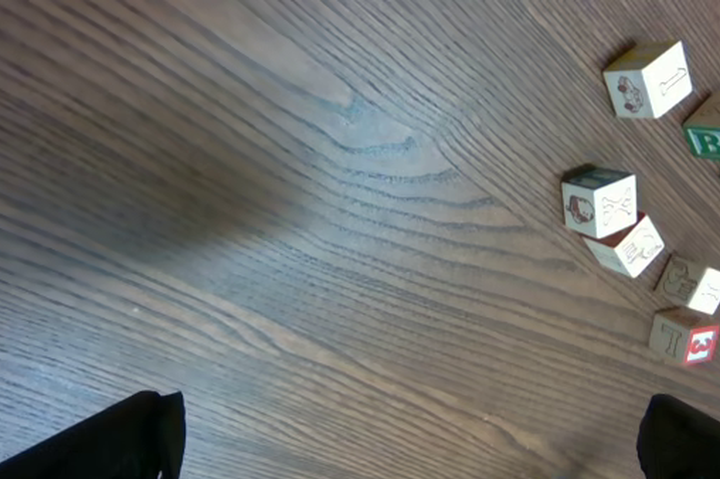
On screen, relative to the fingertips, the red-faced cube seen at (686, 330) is higher.
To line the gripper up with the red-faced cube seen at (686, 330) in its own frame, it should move 21 cm right and 12 cm down.
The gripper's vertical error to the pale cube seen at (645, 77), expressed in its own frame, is 5 cm up.
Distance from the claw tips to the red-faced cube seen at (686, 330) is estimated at 32 cm.
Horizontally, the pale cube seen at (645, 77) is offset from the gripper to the right.
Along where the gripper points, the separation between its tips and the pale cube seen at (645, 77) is 20 cm.
